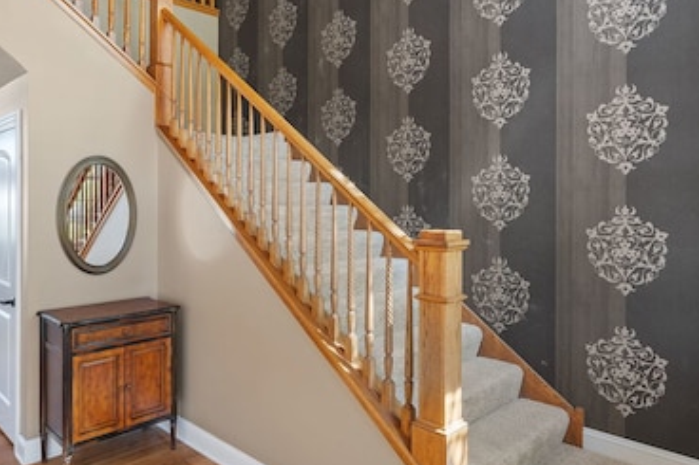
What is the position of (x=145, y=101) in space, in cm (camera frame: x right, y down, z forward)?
(-139, -89, 349)

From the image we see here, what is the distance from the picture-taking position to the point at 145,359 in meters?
3.11

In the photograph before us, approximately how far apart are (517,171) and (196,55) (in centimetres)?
211

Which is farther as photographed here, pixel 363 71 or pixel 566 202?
pixel 363 71

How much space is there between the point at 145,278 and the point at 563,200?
2.61 m

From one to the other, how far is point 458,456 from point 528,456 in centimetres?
73

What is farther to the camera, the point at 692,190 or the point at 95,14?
the point at 95,14

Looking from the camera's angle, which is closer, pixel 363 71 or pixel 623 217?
pixel 623 217

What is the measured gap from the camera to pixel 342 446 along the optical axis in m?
2.49

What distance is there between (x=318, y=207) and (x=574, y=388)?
1754 mm

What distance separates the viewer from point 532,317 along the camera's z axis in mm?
3206

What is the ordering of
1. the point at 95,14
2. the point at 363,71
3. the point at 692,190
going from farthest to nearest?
the point at 363,71
the point at 95,14
the point at 692,190

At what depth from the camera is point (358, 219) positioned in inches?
154

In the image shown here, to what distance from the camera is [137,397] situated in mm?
3079

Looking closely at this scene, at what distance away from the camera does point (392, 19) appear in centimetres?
365

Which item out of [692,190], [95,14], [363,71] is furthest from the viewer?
[363,71]

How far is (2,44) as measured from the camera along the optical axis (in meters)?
2.82

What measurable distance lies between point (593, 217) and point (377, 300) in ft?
3.94

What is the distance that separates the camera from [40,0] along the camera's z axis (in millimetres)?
2991

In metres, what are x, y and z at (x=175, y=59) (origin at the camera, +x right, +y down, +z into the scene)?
(-1.19, -1.18, 3.50)

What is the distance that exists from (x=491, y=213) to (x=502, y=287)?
0.43 metres

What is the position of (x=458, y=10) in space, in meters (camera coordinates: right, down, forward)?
(0.65, -1.36, 3.33)

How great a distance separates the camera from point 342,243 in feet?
11.4
